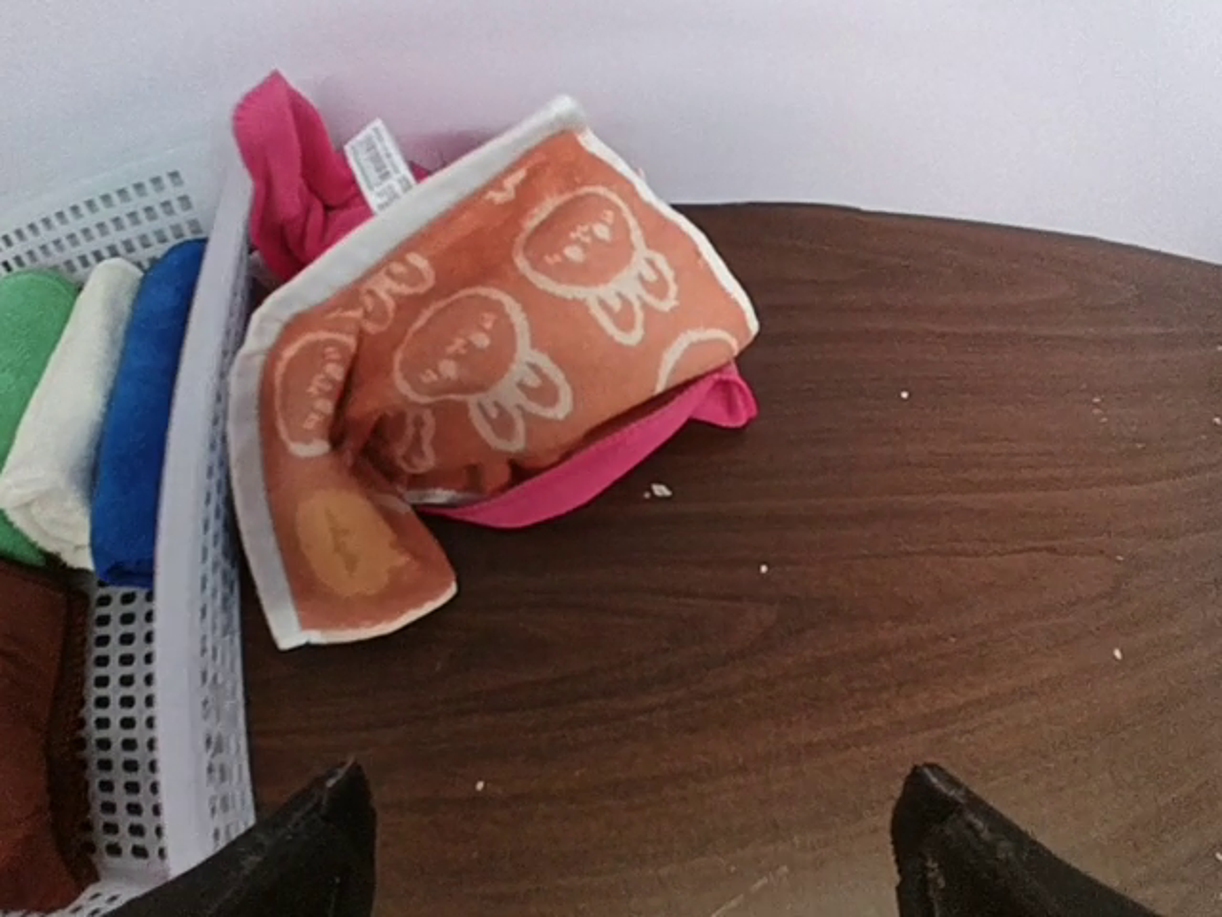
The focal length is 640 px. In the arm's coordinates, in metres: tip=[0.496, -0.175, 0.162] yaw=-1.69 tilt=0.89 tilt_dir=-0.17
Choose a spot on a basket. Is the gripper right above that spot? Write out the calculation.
Basket: pixel (163, 734)
Where the gripper would land: (605, 790)
Gap right in the image ≈ -0.117 m
Gap up in the image ≈ 0.001 m
Image right, in the arm's axes = (cos(yaw), sin(yaw)) = (cos(-1.69), sin(-1.69)) = (-0.119, -0.993)
Image up, in the arm's axes = (-sin(yaw), cos(yaw)) = (0.993, -0.119)
Move = gap right × image right + gap up × image up = -0.117 × (-0.119, -0.993) + 0.001 × (0.993, -0.119) = (0.015, 0.116) m
Target = tip + move = (0.496, -0.175) + (0.015, 0.116) = (0.511, -0.059) m
Distance to move = √(0.015² + 0.116²) = 0.117 m
Lined up (within 0.02 m)? 0.117 ≥ 0.02, so no
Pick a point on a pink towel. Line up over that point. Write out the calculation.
Pink towel: pixel (308, 191)
Where the gripper would land: (605, 790)
Gap right in the image ≈ -0.146 m
Gap up in the image ≈ 0.231 m
Image right, in the arm's axes = (cos(yaw), sin(yaw)) = (cos(-1.69), sin(-1.69)) = (-0.119, -0.993)
Image up, in the arm's axes = (-sin(yaw), cos(yaw)) = (0.993, -0.119)
Move = gap right × image right + gap up × image up = -0.146 × (-0.119, -0.993) + 0.231 × (0.993, -0.119) = (0.247, 0.117) m
Target = tip + move = (0.496, -0.175) + (0.247, 0.117) = (0.743, -0.058) m
Distance to move = √(0.247² + 0.117²) = 0.273 m
Already lined up (within 0.02 m)? 0.273 ≥ 0.02, so no
